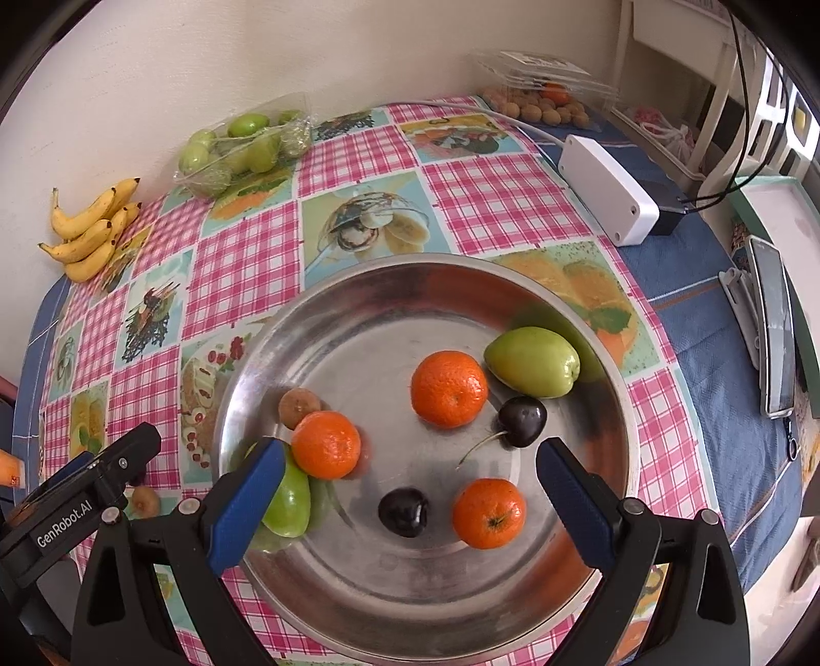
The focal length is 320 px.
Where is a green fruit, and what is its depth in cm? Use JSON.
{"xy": [531, 359], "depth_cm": 14.8}
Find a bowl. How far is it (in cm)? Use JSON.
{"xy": [380, 597], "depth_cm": 13.7}
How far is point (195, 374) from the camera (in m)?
0.206
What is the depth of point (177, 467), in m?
0.178
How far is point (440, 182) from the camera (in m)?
0.255
